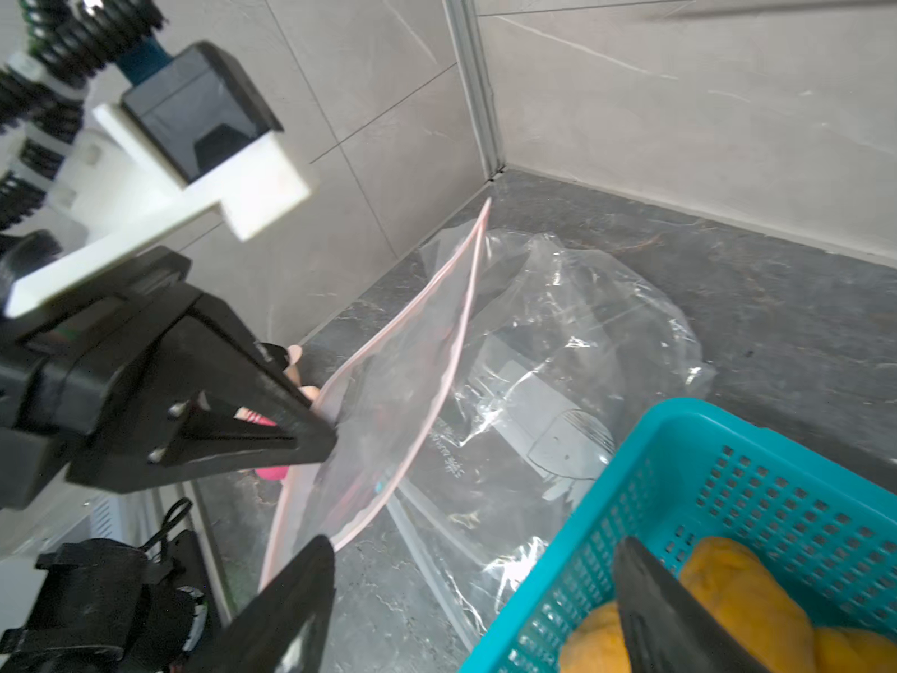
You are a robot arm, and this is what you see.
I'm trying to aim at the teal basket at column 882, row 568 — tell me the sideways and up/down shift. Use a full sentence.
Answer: The offset is 23.3 cm to the right and 12.2 cm down.
